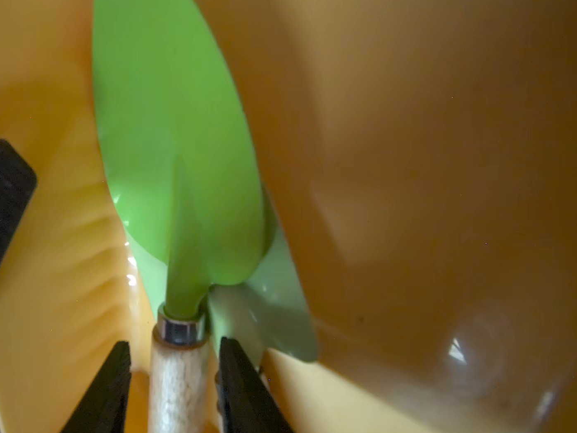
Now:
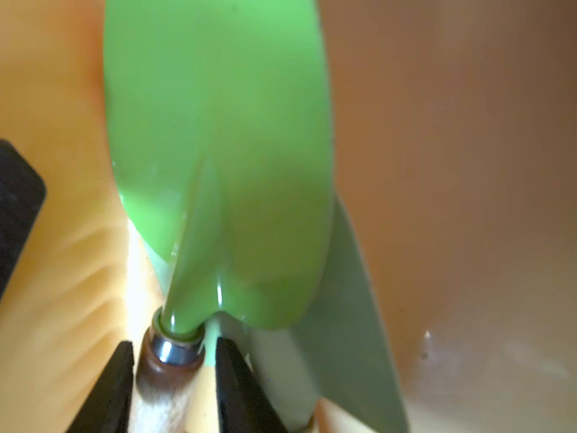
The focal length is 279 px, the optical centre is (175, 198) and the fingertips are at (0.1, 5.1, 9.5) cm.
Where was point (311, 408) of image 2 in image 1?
[259, 355]
